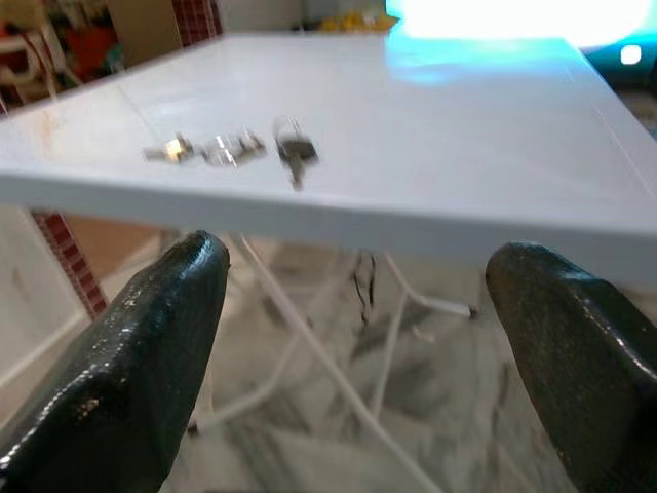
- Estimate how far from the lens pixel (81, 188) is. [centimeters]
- Its depth is about 37.9 cm.
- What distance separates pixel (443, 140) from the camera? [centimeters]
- Somewhere near 38.2 cm.
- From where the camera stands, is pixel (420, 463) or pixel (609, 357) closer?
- pixel (609, 357)
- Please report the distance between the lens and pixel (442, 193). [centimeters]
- Close to 30.4 cm.
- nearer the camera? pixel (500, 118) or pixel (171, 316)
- Pixel (171, 316) sits closer.
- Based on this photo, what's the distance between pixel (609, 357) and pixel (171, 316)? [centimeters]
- Straight line: 6.8 cm.
